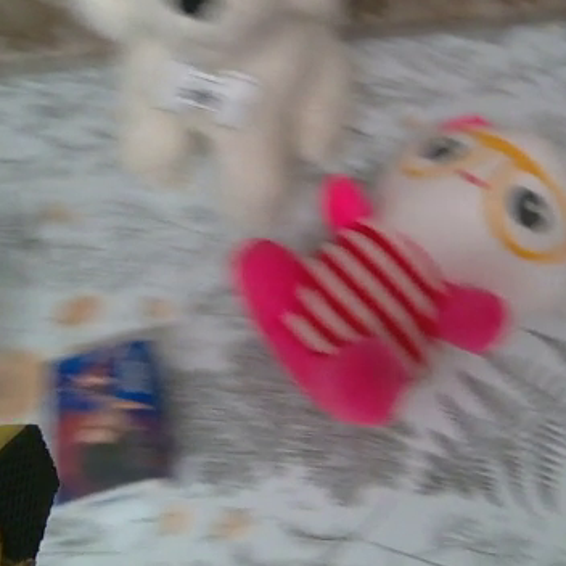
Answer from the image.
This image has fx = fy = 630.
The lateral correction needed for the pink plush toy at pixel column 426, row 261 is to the right.
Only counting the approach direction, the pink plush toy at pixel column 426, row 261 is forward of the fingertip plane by 19.9cm.
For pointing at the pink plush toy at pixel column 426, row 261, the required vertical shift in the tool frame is down.
